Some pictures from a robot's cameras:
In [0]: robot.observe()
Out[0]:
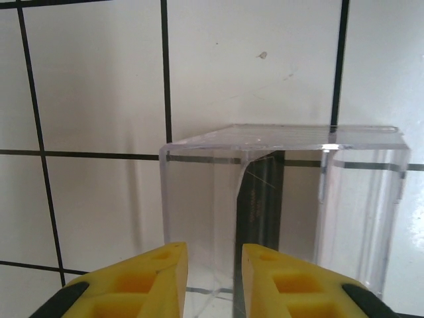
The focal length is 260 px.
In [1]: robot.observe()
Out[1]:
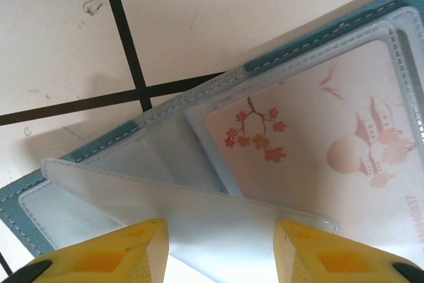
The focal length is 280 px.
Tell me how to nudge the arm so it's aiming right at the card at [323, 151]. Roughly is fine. Move 3 cm right and 3 cm up.
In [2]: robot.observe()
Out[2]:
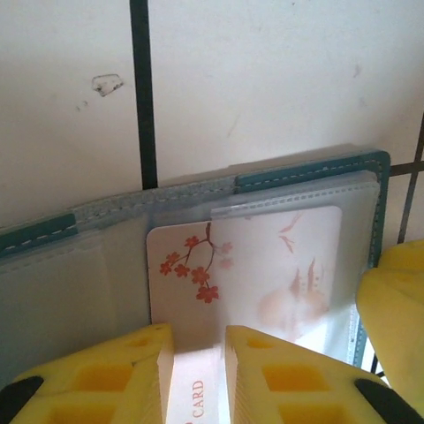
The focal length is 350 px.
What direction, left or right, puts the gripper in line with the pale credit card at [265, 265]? From what I can see, right.
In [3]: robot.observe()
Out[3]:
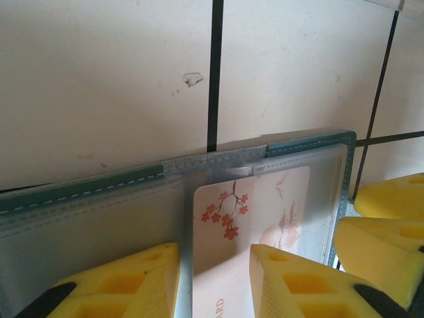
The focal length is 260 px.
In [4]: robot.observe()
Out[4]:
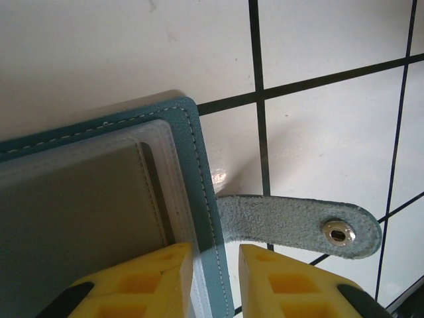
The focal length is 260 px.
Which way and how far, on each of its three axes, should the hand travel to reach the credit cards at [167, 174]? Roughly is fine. 2 cm left, 3 cm up and 1 cm forward from the fingertips.
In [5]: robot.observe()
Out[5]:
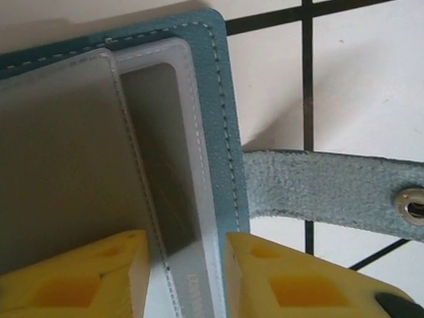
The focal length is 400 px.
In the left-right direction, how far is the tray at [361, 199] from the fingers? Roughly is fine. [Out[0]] Close to 9 cm right.
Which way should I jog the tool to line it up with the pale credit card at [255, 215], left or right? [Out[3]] I'm going with right.
